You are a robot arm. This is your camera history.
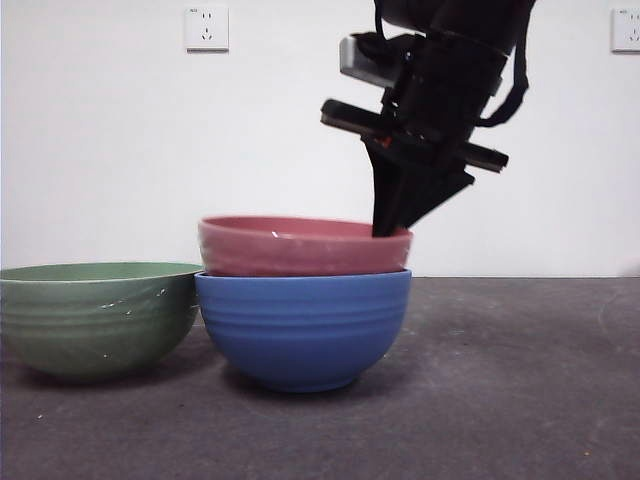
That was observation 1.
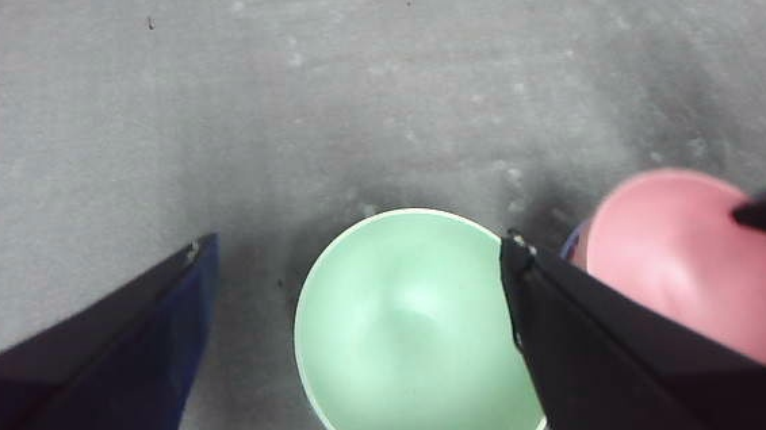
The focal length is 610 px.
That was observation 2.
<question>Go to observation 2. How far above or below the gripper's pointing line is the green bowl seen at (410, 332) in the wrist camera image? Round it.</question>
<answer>down by 8 inches</answer>
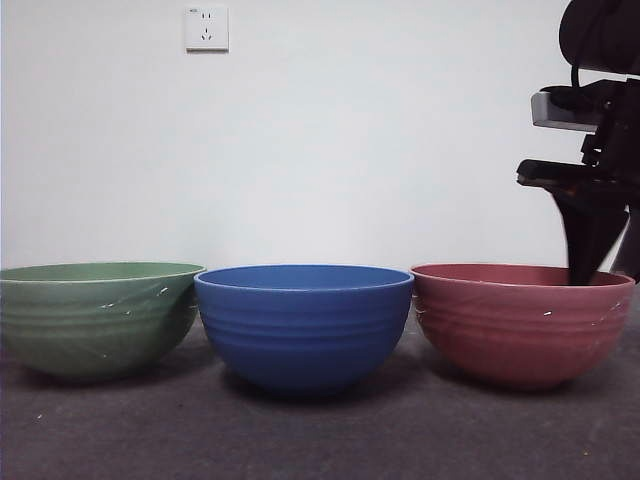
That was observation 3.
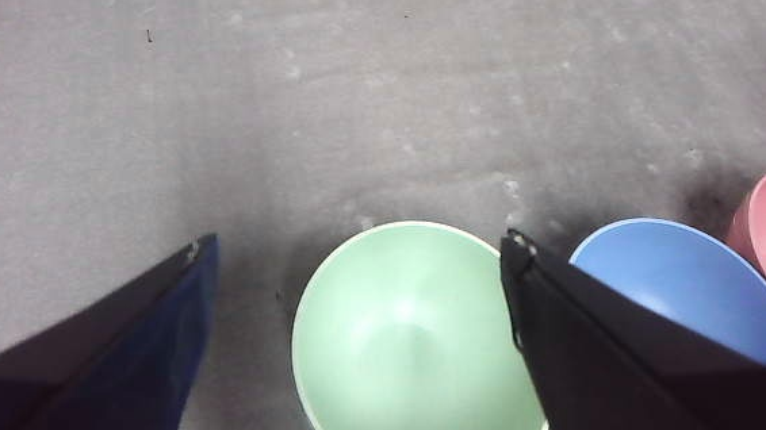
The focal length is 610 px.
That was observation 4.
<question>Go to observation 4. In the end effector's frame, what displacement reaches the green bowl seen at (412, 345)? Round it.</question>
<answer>right by 1 inch / down by 8 inches / forward by 9 inches</answer>
